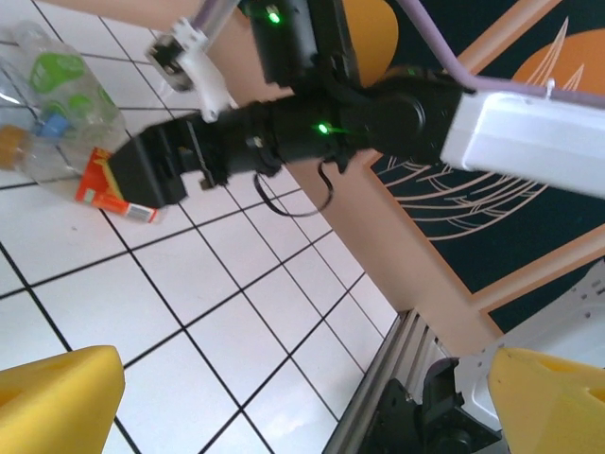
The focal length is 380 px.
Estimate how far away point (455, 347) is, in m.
0.736
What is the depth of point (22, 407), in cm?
6.4
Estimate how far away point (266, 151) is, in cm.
30.4
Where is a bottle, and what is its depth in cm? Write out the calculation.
Position in the image: (70, 92)
Endpoints: (43, 102), (89, 69)
Span in pixels = sqrt((89 - 43)^2 + (102 - 69)^2) = 57 px
Physical span ≈ 6.1 cm
Depth = focal length * physical span / span in pixels = 380 * 6.1 / 57 = 40.7 cm
